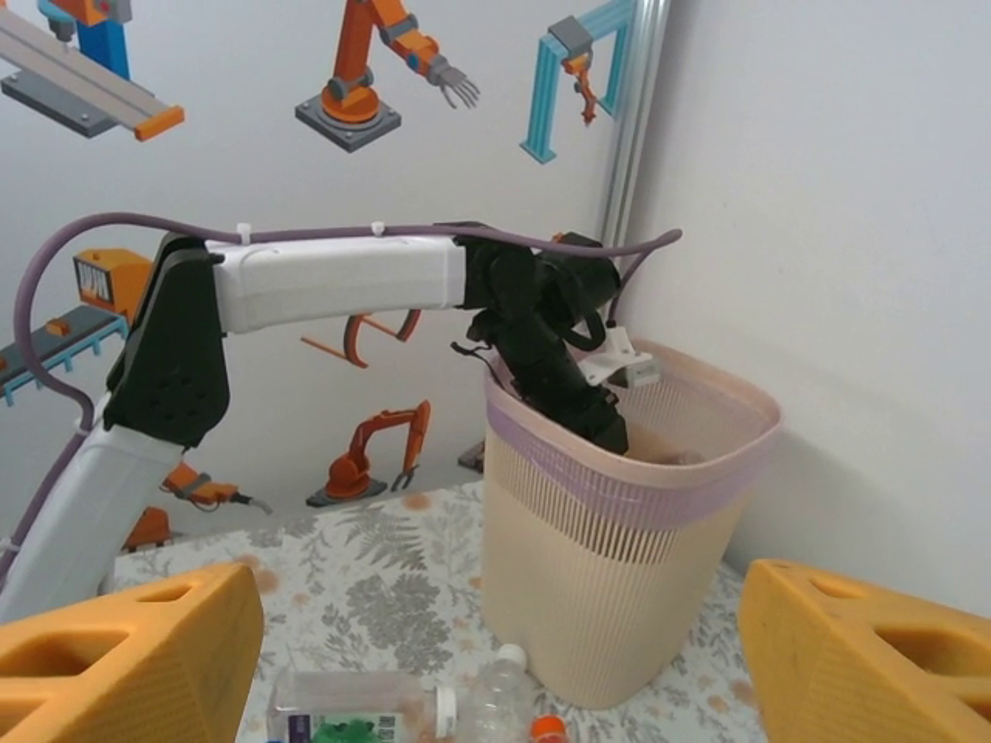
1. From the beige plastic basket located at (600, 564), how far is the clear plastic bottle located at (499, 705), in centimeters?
16.3 cm
